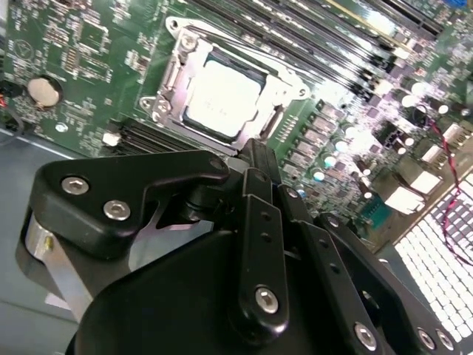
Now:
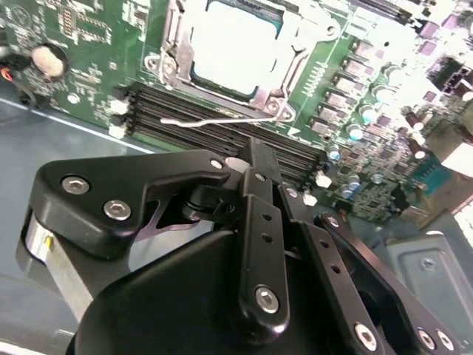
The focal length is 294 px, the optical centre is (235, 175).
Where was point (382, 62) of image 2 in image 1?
[340, 120]
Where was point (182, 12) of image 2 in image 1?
[183, 65]
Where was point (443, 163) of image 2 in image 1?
[385, 202]
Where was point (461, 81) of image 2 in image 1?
[396, 139]
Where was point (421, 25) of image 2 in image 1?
[369, 96]
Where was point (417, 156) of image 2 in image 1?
[365, 196]
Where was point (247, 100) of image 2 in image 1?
[230, 142]
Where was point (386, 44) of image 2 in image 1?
[343, 106]
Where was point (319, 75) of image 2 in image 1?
[291, 126]
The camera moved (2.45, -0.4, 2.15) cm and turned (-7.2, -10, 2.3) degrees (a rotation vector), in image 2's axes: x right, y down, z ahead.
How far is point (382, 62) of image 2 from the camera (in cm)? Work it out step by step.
Same point in image 1: (340, 120)
Lens distortion: small
With the camera's turn undone = (340, 120) rotated by (7.2, 10, -2.3) degrees = (404, 68)
Disparity in x = 404 - 382 = 22 px
Pixels from centre = 404 - 235 = 169 px
Depth = (focal length * move right - pixels from centre * move ahead) / disparity = (294 * 2.45 - 169 * 2.15) / 22 = (720.3 - 363.35) / 22 = 356.95 / 22 = 16.2 cm
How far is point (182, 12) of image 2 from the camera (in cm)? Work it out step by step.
Same point in image 1: (183, 65)
Lens distortion: small
With the camera's turn undone = (183, 65) rotated by (7.2, 10, -2.3) degrees = (228, 24)
Disparity in x = 228 - 182 = 46 px
Pixels from centre = 228 - 235 = -7 px
Depth = (focal length * move right - pixels from centre * move ahead) / disparity = (294 * 2.45 - (-7) * 2.15) / 46 = (720.3 - (-15.05)) / 46 = 735.35 / 46 = 16.0 cm
